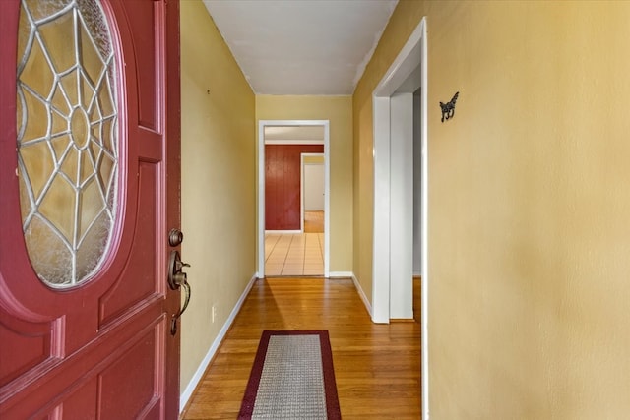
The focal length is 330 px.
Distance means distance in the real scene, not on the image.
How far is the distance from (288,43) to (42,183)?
2.45 metres

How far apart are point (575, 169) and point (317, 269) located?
164 inches

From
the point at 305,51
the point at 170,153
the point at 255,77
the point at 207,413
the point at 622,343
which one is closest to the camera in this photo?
the point at 622,343

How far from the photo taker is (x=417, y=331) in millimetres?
2711

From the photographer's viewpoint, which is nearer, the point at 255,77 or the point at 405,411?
the point at 405,411

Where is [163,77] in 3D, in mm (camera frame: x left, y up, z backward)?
(416, 366, -914)

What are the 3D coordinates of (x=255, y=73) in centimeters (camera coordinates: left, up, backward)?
(60, 138, -334)

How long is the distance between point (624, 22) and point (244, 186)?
3191 millimetres

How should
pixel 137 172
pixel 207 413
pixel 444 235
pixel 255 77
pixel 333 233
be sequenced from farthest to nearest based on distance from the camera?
pixel 333 233 > pixel 255 77 > pixel 207 413 > pixel 444 235 > pixel 137 172

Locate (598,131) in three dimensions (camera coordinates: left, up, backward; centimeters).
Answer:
(-54, 15, -64)

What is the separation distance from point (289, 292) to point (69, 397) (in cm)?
312

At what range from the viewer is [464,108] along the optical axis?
1.19 meters

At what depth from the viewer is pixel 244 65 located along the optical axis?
3129 millimetres

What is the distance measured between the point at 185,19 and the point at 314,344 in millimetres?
2218

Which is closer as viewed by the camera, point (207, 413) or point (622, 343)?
point (622, 343)

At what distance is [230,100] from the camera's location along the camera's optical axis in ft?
9.34

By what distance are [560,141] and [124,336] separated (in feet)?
3.51

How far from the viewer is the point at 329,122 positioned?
4234 millimetres

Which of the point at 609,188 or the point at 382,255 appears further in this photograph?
the point at 382,255

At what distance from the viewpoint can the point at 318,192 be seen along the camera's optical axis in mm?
10891

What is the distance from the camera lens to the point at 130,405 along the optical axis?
0.78 m

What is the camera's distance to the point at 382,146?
112 inches

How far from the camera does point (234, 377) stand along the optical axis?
2027 millimetres
